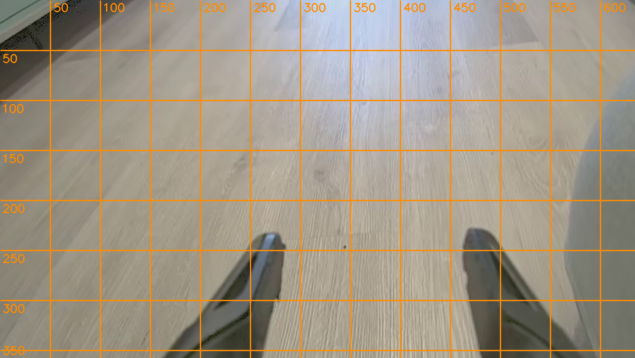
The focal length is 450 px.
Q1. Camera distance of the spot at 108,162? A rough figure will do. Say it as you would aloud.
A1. one hundred six centimetres

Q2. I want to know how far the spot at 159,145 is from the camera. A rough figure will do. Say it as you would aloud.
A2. one hundred seven centimetres

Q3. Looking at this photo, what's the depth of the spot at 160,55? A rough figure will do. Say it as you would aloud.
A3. one hundred fifty-four centimetres

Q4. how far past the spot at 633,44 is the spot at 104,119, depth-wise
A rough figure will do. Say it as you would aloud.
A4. twenty-seven centimetres

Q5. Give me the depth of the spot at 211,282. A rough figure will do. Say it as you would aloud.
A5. seventy-one centimetres

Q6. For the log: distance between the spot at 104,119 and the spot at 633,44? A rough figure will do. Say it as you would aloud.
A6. one hundred thirty-one centimetres

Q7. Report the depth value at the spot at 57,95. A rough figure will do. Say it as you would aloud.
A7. one hundred forty-five centimetres

